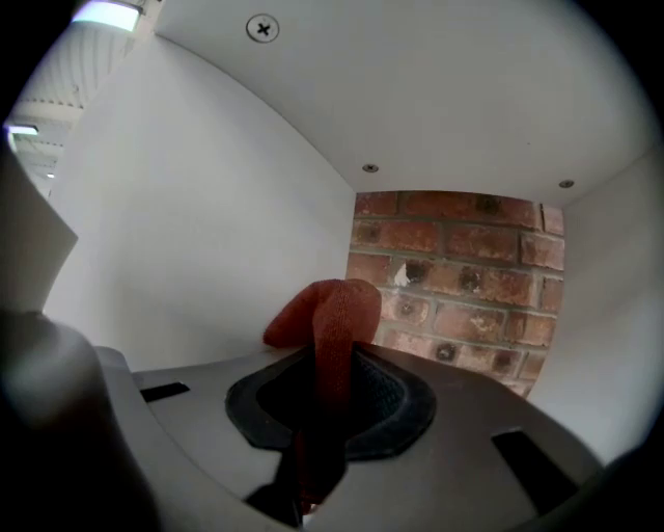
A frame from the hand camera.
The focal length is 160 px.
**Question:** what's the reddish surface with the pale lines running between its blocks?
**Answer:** it's a brick wall, or at least a surface that looks like one.

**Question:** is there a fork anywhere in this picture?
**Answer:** no, there's no fork in view.

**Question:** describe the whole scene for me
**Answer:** a gripper is holding a soft, reddish fabric-like item in front of white panels, with a brick surface behind. a few screws show in the panel overhead, and there are bright lights in the upper left. the edges of the view are dark and rounded.

**Question:** Which of these two is further from the camera: the red cloth at pixel 330,312, point 265,165?
**Answer:** red cloth at pixel 330,312

